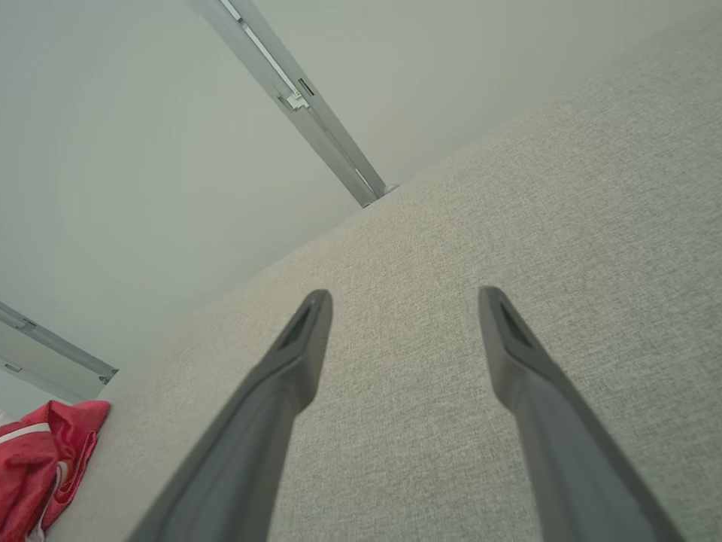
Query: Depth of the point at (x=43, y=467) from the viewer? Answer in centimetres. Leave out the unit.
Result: 41
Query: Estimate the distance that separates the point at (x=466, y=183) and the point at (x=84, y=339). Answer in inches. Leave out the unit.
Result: 47
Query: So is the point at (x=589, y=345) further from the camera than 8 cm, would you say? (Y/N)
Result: Y
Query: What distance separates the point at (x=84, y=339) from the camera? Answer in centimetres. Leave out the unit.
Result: 110
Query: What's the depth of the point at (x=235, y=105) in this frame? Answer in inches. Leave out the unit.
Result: 27
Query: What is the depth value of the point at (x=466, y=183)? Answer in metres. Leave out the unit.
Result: 0.34
